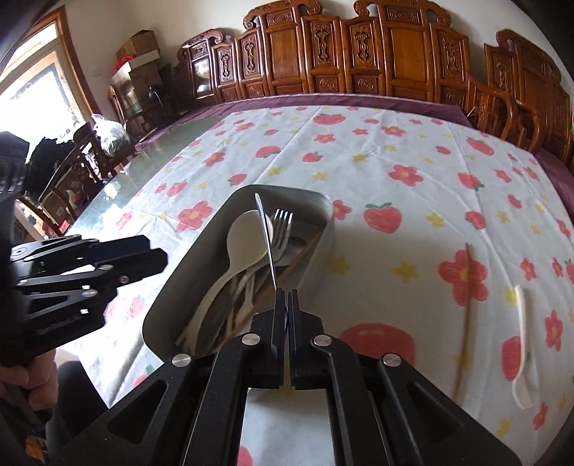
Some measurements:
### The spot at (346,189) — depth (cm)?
29.9 centimetres

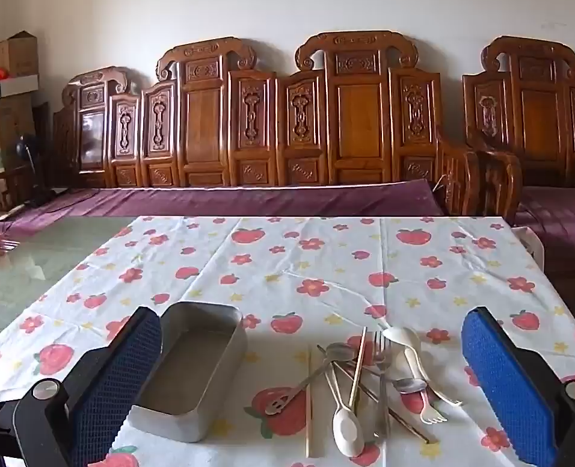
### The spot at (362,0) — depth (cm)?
134.0 centimetres

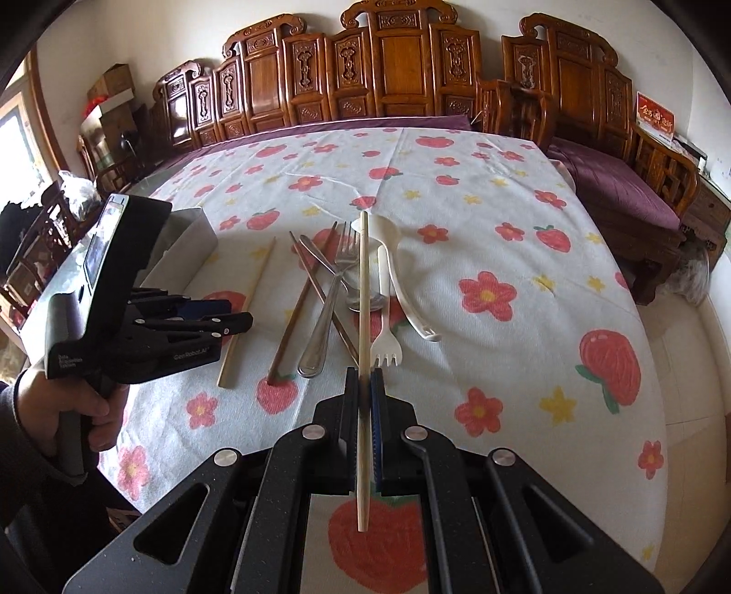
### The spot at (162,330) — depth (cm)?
14.8 centimetres

